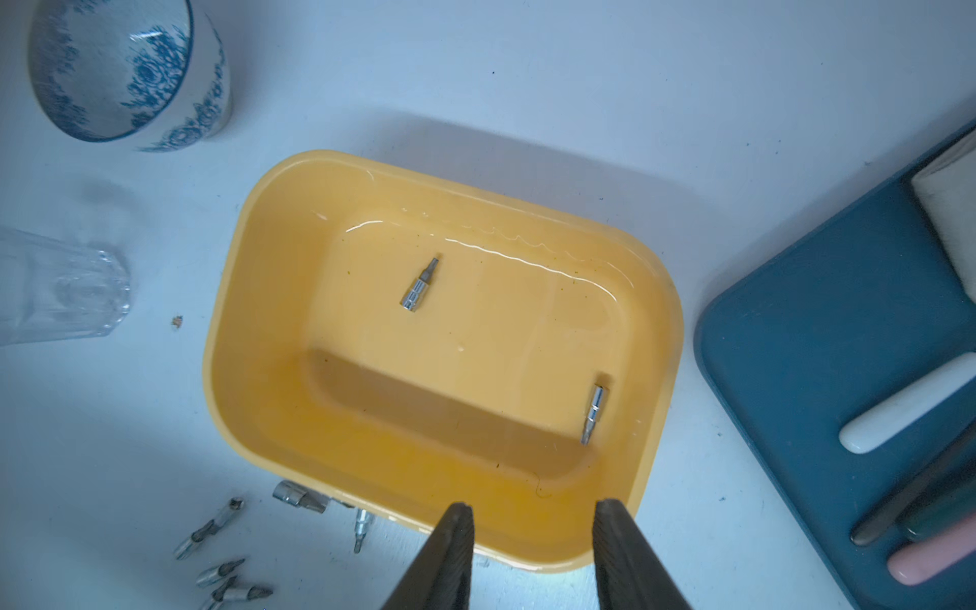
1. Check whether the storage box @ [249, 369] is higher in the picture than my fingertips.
yes
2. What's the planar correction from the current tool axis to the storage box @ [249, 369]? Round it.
left 17 cm, down 4 cm
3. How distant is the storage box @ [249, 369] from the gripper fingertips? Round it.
21 cm
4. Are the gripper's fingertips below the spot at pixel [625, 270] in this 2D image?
yes
